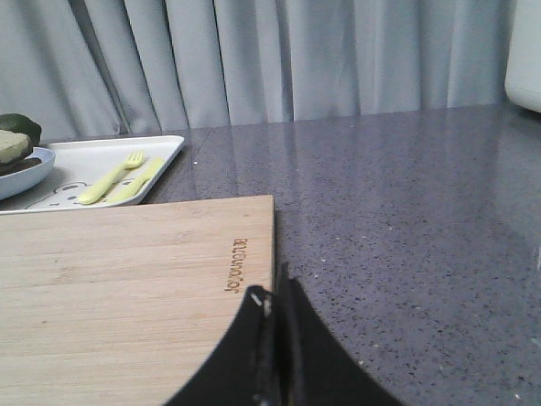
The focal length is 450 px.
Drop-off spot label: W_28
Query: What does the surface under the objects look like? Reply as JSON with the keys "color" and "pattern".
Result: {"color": "dark grey", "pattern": "speckled"}
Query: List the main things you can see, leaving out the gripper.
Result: wooden board, white tray, yellow-green utensils, blue dish with food, grey curtain
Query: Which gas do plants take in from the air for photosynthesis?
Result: Carbon dioxide
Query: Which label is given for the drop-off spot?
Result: W_28
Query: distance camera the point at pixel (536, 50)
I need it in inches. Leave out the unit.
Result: 22.8
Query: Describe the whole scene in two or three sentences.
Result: A dark speckled countertop holds a pale wooden board in the foreground and a white tray with yellow-green utensils behind it. At the left edge is a light blue dish with food in it, and a grey curtain hangs at the back. Dark gripper fingers reach in from the bottom.
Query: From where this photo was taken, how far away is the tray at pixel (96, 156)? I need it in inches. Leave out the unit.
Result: 25.0
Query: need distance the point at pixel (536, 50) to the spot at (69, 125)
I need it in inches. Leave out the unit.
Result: 28.3
